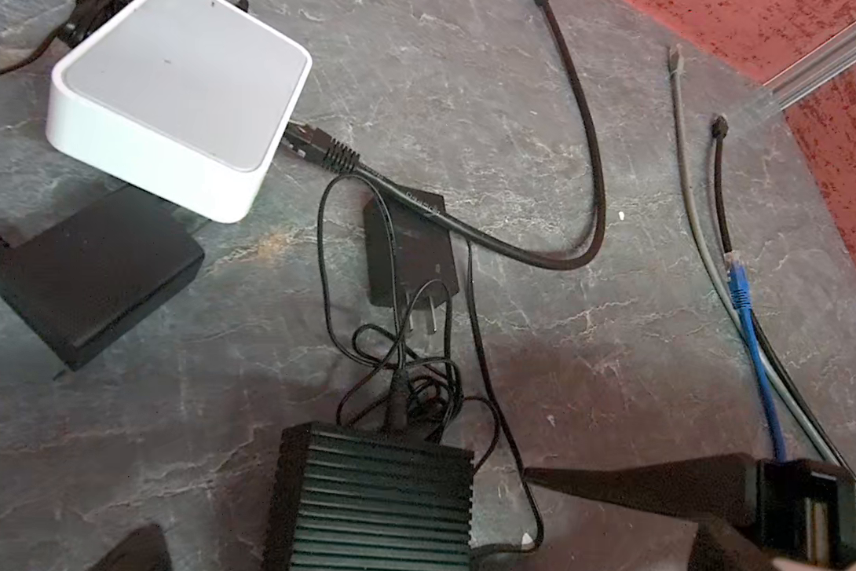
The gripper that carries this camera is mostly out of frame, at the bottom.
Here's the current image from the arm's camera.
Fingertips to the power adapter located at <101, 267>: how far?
I estimate 13.4 centimetres.
